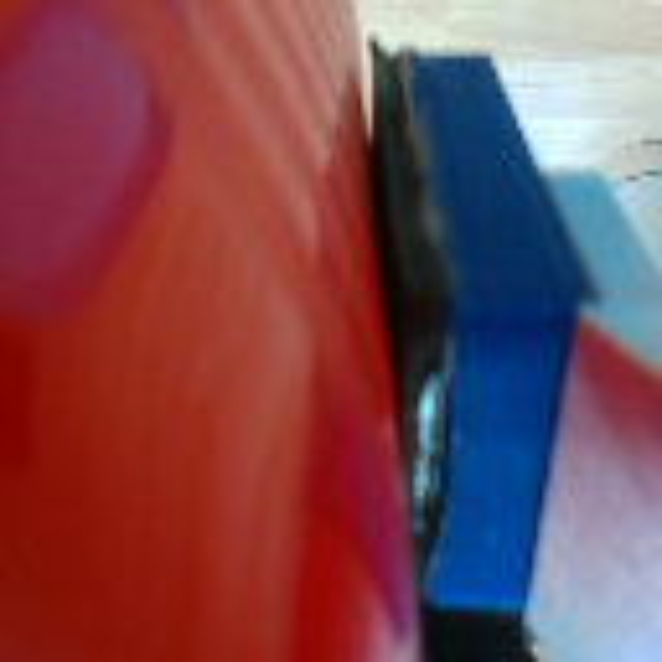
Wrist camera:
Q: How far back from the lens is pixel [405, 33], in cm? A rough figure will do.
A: about 41 centimetres
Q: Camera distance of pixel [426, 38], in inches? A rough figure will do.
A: about 16 inches
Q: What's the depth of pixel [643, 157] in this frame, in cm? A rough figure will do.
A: about 43 centimetres
